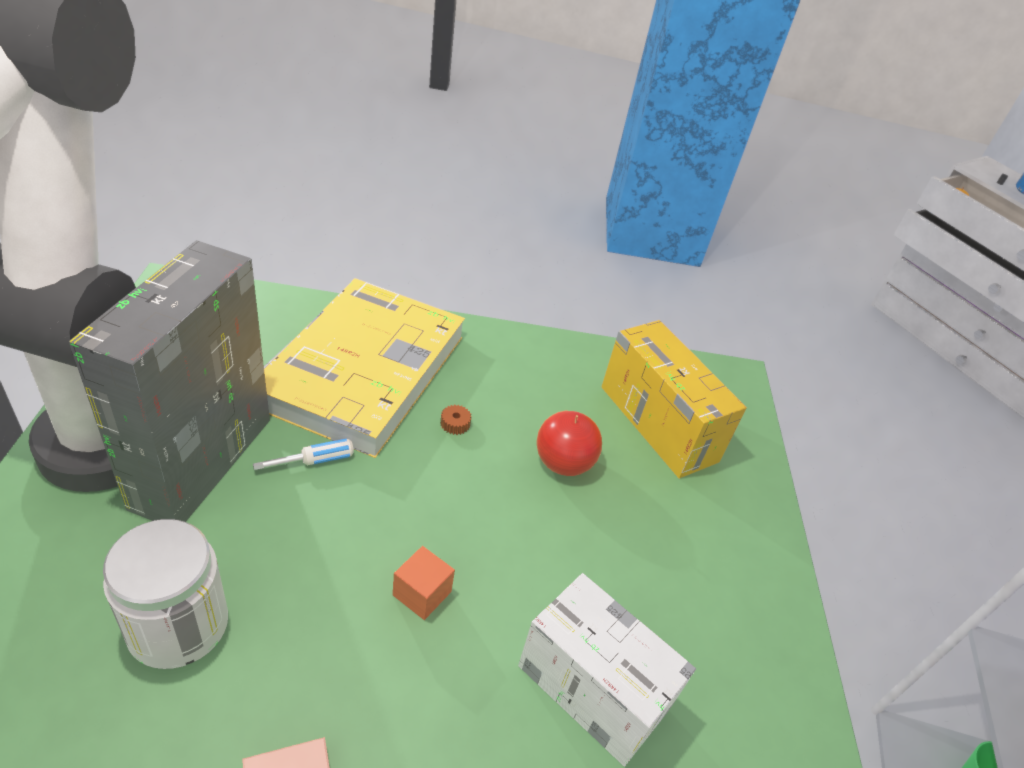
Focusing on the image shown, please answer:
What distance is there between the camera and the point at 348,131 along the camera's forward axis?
108.11 inches

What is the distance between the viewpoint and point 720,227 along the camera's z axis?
262.5cm

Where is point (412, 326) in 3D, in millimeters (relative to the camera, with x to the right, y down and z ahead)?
(-125, -72, 964)

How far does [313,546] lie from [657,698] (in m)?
0.356

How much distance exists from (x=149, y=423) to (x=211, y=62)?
281.9cm

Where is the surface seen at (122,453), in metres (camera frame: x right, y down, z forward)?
(-0.349, 0.062, 0.687)

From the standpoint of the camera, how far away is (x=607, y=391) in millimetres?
971

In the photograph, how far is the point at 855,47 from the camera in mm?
3372

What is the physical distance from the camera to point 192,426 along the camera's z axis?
709 millimetres

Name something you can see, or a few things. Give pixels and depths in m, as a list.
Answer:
- screwdriver (313, 454): 0.815 m
- box (671, 398): 0.861 m

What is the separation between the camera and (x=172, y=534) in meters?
0.622

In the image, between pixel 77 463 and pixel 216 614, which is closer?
pixel 216 614

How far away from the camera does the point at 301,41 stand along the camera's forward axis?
3.259m

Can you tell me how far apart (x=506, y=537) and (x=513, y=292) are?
1461 mm

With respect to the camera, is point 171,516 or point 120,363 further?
point 171,516

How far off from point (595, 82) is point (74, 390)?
10.159ft

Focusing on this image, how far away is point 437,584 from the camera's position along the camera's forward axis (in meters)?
0.700

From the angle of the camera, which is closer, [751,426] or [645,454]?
[645,454]
